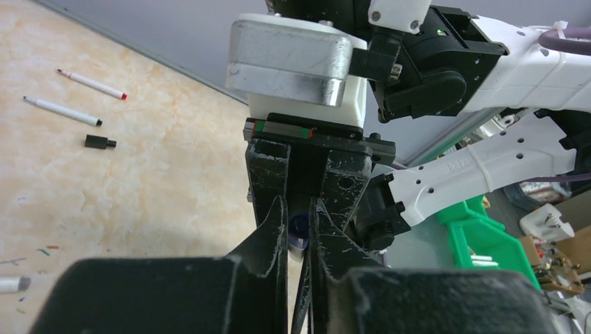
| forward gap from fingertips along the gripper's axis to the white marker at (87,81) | 0.28 m |
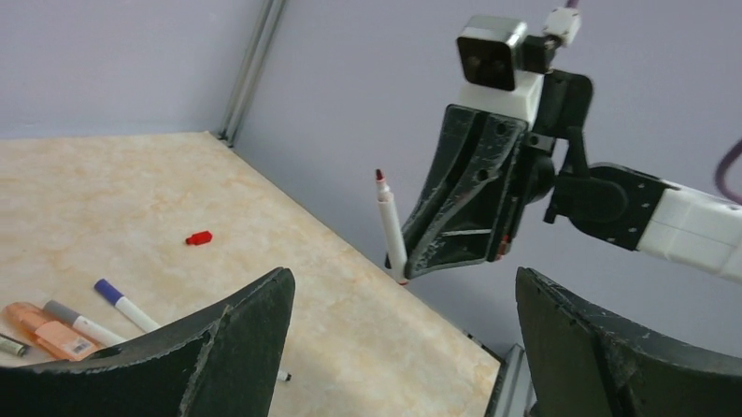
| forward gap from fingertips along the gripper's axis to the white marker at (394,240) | 0.05 m |
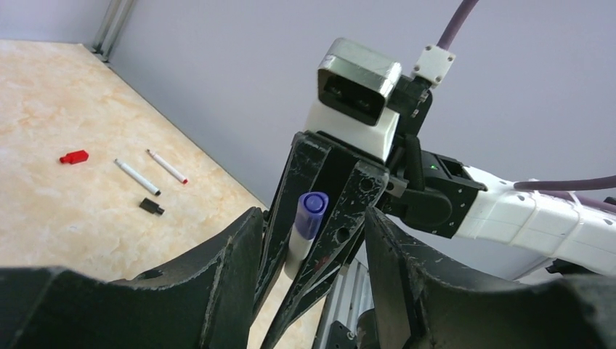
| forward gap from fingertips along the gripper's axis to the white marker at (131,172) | 0.23 m |
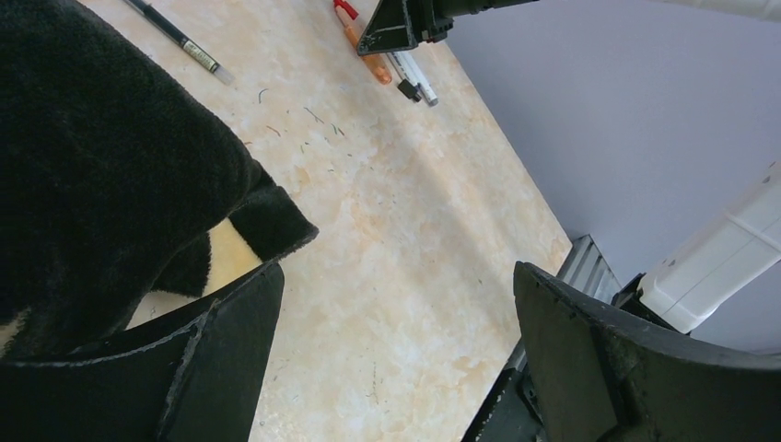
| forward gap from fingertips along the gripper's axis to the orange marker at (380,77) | 0.38 m |
